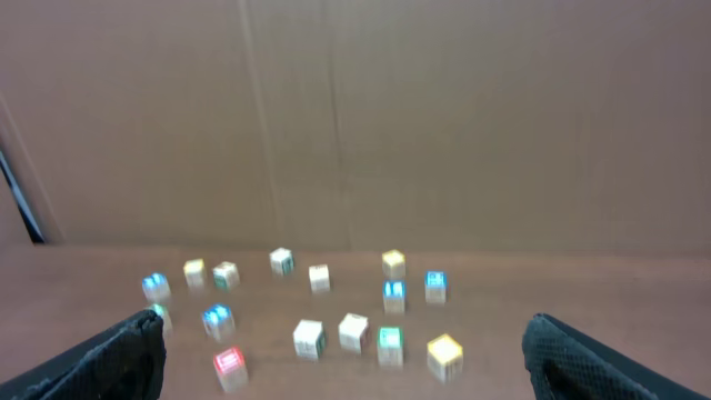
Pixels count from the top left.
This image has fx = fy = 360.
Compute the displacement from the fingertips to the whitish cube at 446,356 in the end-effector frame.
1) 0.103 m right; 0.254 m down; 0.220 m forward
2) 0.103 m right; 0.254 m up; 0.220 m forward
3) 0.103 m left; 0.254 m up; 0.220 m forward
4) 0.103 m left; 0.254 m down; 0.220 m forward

1) 0.103 m right; 0.254 m down; 0.220 m forward

